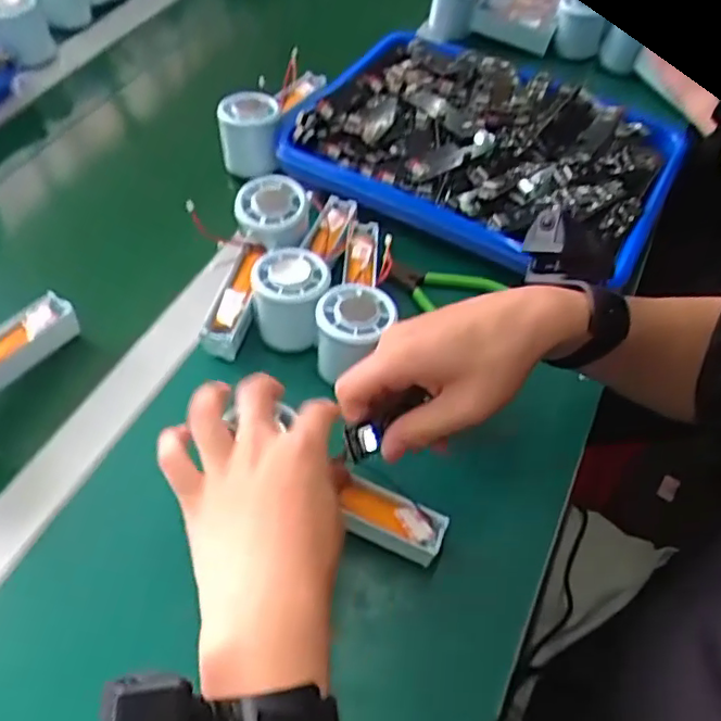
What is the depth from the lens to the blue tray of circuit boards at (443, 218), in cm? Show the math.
Edges: (287, 115), (652, 231)
True size across the view ≈ 35.7 cm
Apparent size = √((652 − 287)² + (231 − 115)²) = 383 px
Focal length ≈ 650 px
Distance from the camera = focal length × true size ÷ apparent size = 650 × 35.7 ÷ 383 = 60.6 cm
